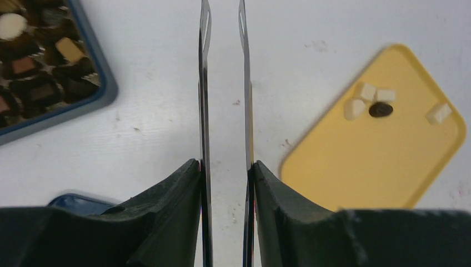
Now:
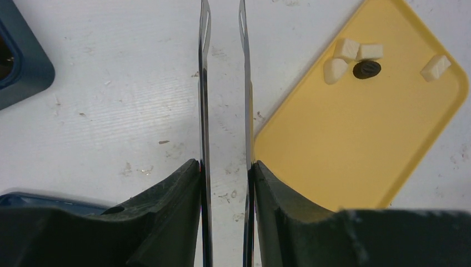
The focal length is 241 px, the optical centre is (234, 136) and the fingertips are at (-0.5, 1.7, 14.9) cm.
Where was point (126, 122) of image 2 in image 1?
[173, 139]
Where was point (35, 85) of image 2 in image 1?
[104, 101]
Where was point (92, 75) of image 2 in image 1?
[149, 96]
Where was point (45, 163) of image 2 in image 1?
[99, 169]
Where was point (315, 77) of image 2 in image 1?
[336, 113]
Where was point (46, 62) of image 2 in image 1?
[114, 82]
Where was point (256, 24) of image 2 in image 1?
[289, 64]
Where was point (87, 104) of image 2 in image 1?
[142, 121]
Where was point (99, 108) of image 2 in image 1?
[151, 125]
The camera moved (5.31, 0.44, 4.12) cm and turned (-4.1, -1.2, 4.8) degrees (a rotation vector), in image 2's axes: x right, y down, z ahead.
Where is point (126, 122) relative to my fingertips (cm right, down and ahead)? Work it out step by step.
Match in image 1: (173, 139)
Lens distortion: small
With the camera's turn undone = (173, 139) rotated by (4.1, 1.2, -4.8) degrees = (178, 127)
Disparity in x = 178 - 126 = 52 px
Pixels from centre = 178 - 234 = -56 px
Depth = (focal length · move right - pixels from centre · move ahead) / disparity = (241 · 5.31 - (-56) · 4.12) / 52 = (1279.71 - (-230.72)) / 52 = 1510.43 / 52 = 29.0 cm
Right of the camera = (x - centre x) · depth / focal length = (126 - 234) · 29.0 / 241 = -13.0 cm
Down from the camera = (y - centre y) · depth / focal length = (122 - 136) · 29.0 / 241 = -1.7 cm
From the fingertips = (right, down, depth) - fingertips = (-13.0, -1.7, 29.0) - (-0.5, 1.7, 14.9) = (-12.5, -3.4, 14.1) cm
If I closed now, would that point be between the fingertips? no
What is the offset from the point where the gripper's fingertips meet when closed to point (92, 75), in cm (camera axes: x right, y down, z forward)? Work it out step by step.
Match in image 1: (149, 96)
Lens distortion: small
With the camera's turn undone = (149, 96) rotated by (4.1, 1.2, -4.8) degrees = (150, 86)
Disparity in x = 150 - 92 = 58 px
Pixels from centre = 150 - 234 = -84 px
Depth = (focal length · move right - pixels from centre · move ahead) / disparity = (241 · 5.31 - (-84) · 4.12) / 58 = (1279.71 - (-346.08)) / 58 = 1625.79 / 58 = 28.0 cm
Right of the camera = (x - centre x) · depth / focal length = (92 - 234) · 28.0 / 241 = -16.5 cm
Down from the camera = (y - centre y) · depth / focal length = (75 - 136) · 28.0 / 241 = -7.1 cm
From the fingertips = (right, down, depth) - fingertips = (-16.5, -7.1, 28.0) - (-0.5, 1.7, 14.9) = (-16.0, -8.8, 13.1) cm
If I closed now, would that point be between the fingertips? no
